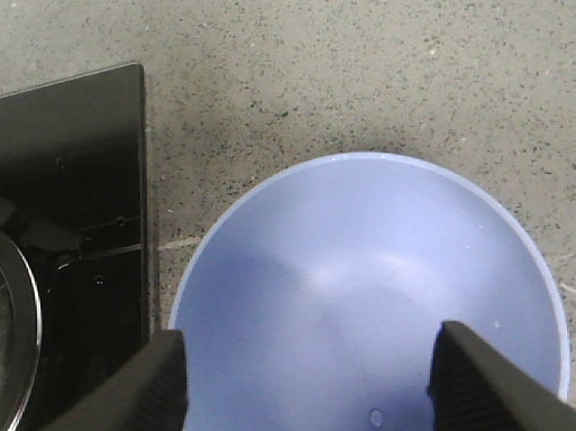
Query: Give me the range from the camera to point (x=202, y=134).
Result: 34.5cm.
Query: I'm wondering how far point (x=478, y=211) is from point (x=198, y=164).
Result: It comes to 18.1cm.
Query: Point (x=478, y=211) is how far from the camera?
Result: Depth: 21.7cm.
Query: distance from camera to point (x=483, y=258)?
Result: Point (x=483, y=258) sits about 22.9cm away.
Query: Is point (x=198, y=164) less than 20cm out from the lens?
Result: no
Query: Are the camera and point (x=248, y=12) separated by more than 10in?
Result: yes
